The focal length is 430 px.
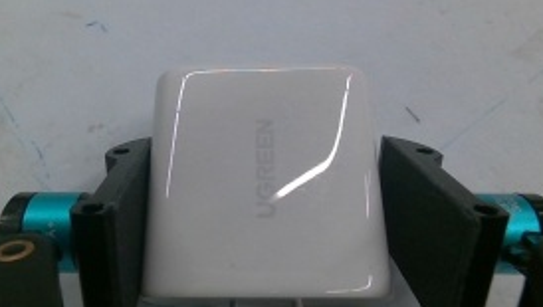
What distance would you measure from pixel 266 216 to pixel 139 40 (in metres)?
0.078

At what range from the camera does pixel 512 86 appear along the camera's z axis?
0.129m

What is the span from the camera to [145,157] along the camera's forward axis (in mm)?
84

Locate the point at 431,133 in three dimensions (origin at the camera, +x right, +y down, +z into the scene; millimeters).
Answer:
(43, -5, 122)

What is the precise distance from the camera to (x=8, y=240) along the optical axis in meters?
0.061

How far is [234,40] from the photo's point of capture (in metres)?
0.129

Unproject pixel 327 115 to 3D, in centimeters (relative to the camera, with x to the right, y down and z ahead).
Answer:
(1.1, -0.7, 8.5)

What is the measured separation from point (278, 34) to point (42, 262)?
96mm

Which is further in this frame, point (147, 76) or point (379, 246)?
point (147, 76)

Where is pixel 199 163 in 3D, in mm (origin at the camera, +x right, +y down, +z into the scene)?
(-14, 2, 79)

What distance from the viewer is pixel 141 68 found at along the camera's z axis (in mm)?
124

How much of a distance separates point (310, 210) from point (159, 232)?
2.7cm

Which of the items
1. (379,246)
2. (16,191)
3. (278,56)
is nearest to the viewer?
(379,246)

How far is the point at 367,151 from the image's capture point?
8.4cm

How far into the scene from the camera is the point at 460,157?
0.392ft

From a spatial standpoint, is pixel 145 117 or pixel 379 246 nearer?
pixel 379 246

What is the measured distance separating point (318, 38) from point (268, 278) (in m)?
0.081

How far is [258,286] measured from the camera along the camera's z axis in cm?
7.4

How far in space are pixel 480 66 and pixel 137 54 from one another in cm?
10.0

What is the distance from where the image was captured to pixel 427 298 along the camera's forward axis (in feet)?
0.255

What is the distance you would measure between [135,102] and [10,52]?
0.142 feet

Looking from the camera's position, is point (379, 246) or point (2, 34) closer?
point (379, 246)

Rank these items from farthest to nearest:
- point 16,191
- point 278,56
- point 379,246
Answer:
point 278,56
point 16,191
point 379,246
